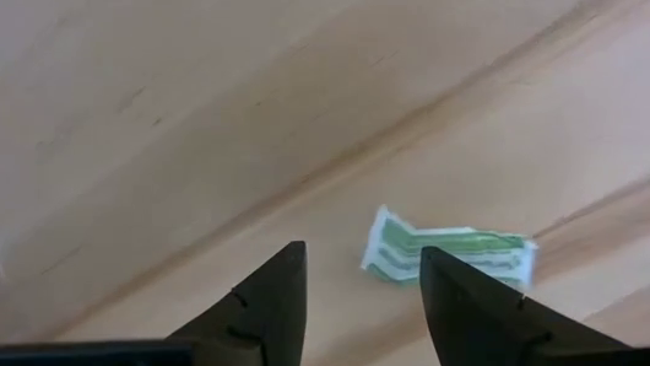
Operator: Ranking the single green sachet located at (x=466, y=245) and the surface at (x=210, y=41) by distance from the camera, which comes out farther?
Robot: the single green sachet located at (x=466, y=245)
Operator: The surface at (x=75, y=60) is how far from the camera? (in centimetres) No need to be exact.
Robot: about 10 cm
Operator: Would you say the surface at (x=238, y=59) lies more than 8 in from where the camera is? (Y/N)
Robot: N
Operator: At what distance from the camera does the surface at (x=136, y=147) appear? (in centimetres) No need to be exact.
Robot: about 11 cm
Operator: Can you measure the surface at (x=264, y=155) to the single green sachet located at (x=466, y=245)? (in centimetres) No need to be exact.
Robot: about 7 cm
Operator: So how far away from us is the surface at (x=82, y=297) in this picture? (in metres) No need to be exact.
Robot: about 0.12 m
